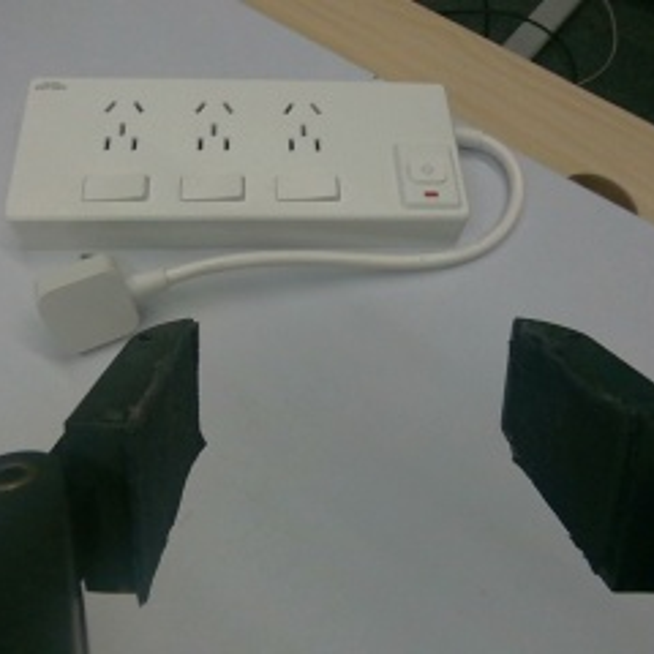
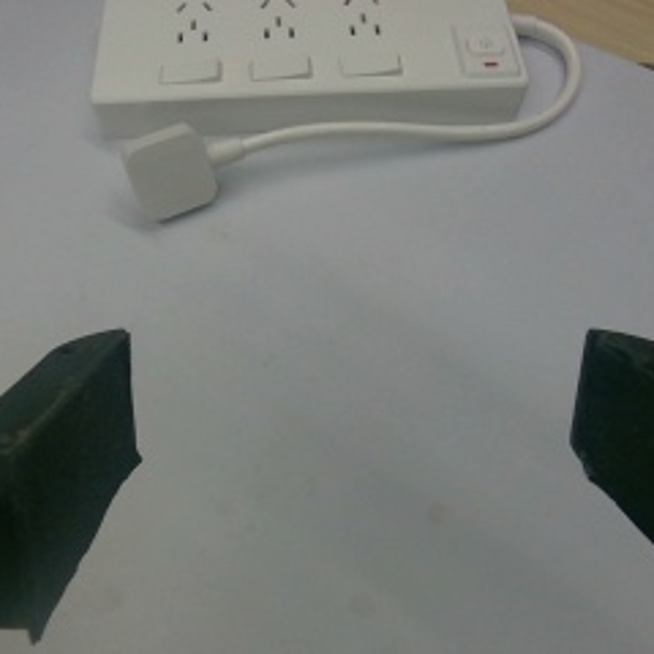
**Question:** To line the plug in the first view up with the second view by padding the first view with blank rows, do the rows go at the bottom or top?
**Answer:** Bottom

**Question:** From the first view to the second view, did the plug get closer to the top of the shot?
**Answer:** Yes

